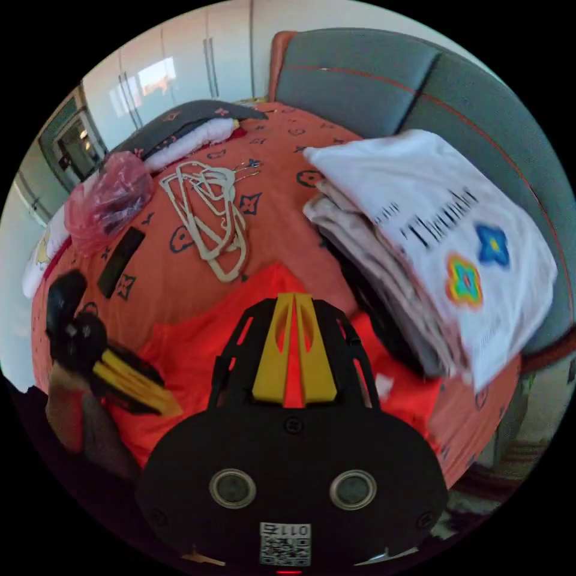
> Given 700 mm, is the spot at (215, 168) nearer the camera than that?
yes
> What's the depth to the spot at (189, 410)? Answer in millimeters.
It's 192 mm away.
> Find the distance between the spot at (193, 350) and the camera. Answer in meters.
The depth is 0.203 m.
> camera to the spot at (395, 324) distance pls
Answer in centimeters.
22.2 cm or so.
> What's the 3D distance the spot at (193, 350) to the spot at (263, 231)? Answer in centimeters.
Looks like 22.8 cm.
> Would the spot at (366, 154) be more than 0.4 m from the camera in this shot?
no
